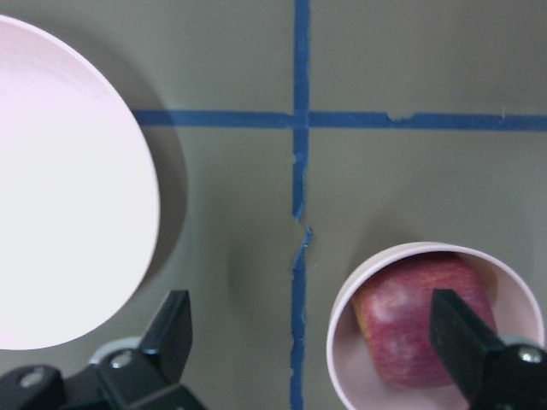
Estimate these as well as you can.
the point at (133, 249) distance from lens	24.3 centimetres
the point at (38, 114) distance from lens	24.4 centimetres
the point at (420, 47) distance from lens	23.8 centimetres
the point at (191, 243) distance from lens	26.3 centimetres
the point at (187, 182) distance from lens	25.5 centimetres
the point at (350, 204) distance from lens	25.8 centimetres
